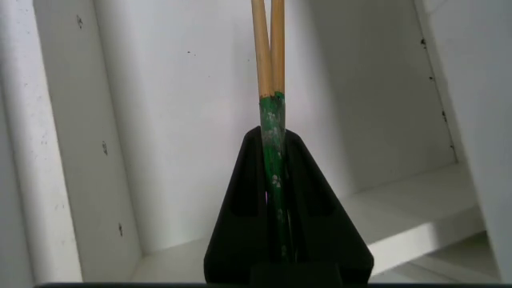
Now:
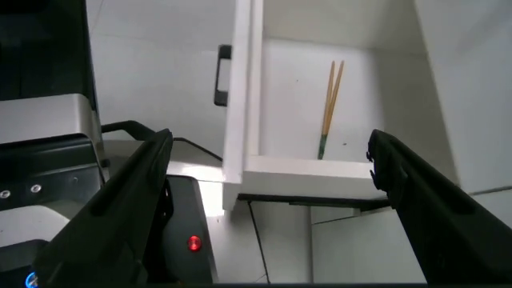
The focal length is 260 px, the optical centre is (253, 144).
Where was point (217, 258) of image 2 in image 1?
out of view
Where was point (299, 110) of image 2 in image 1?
[201, 106]
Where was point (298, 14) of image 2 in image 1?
out of view
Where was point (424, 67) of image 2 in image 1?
out of view
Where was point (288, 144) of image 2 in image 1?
[194, 172]
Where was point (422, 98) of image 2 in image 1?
[381, 42]
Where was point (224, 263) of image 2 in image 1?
out of view
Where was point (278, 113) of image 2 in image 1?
[166, 121]
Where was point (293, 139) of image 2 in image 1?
[200, 162]
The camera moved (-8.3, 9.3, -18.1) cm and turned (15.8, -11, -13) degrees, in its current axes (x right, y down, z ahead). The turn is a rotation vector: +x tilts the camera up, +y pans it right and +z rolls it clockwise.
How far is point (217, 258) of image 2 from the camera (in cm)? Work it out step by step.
Match in image 1: out of view, so can't triangulate
Depth by eye ≈ 47.7 cm
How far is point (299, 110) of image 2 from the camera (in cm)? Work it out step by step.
Match in image 1: (201, 106)
Lens distortion: small
With the camera's turn undone = (201, 106) rotated by (-15.8, 11, 13) degrees = (253, 173)
Disparity in y = 173 − 110 = 63 px
Pixels from centre = 173 − 144 = 29 px
Depth = (focal length × move down − pixels from centre × move ahead) ÷ disparity = (260 × 9.3 − 29 × (-18.1)) ÷ 63 = (2418 − (-524.9)) ÷ 63 = 2942.9 ÷ 63 = 46.7 cm
